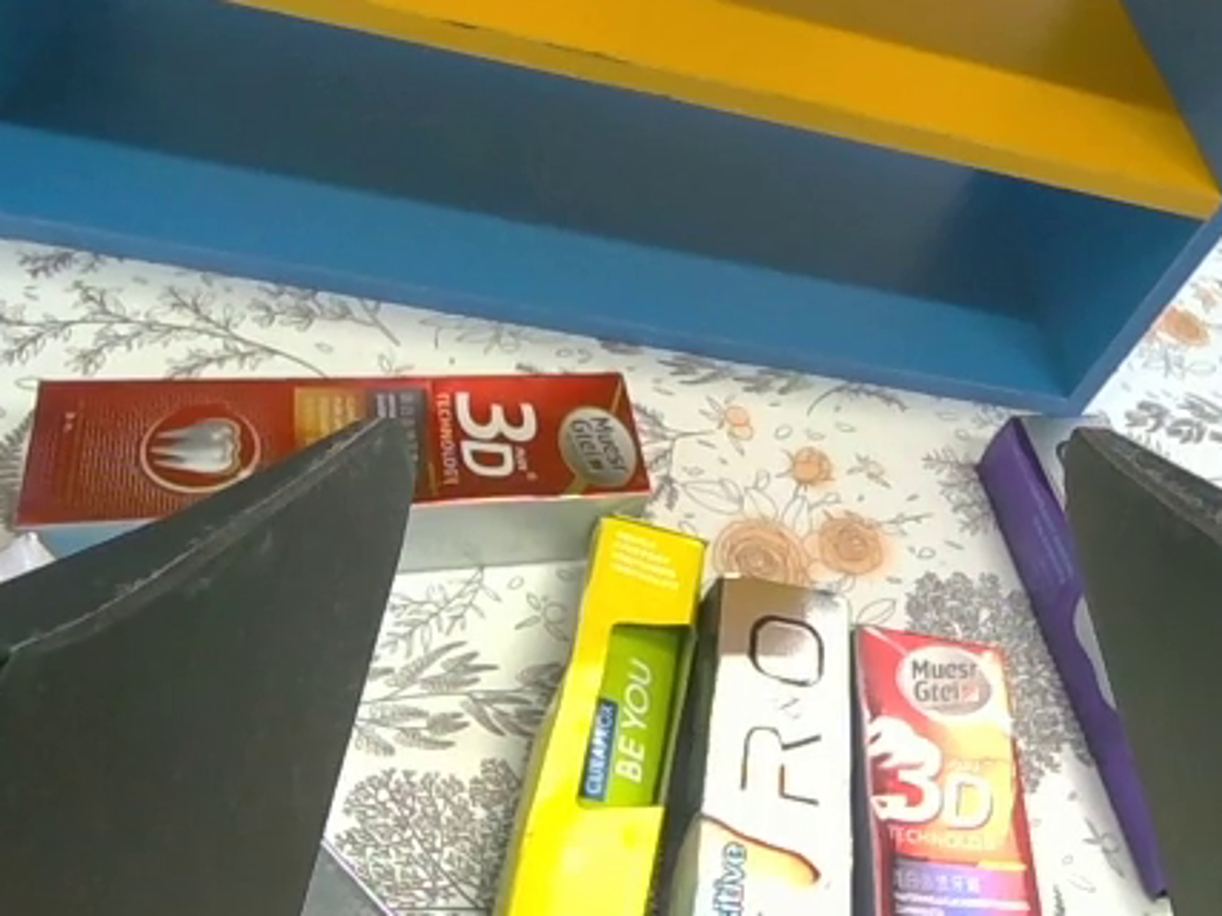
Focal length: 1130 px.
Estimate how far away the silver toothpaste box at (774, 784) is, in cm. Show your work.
Physical size ≈ 5.4 cm
Opposite edges: (673, 784), (851, 784)
Apparent size = 851 - 673 = 178 px
Depth = focal length * physical size / apparent size = 1130 * 5.4 / 178 = 34.3 cm
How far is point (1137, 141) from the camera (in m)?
0.46
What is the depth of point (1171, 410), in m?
0.58
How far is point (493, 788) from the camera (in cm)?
34.9
